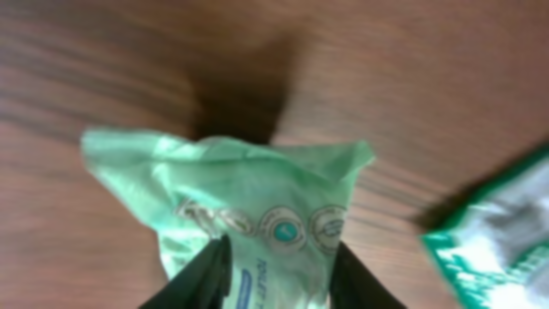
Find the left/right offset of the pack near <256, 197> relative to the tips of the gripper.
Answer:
Left: 0.2 in
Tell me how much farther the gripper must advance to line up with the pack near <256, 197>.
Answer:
About 0.3 in
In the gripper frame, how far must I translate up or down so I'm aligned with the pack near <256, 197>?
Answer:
Up: 0.7 in
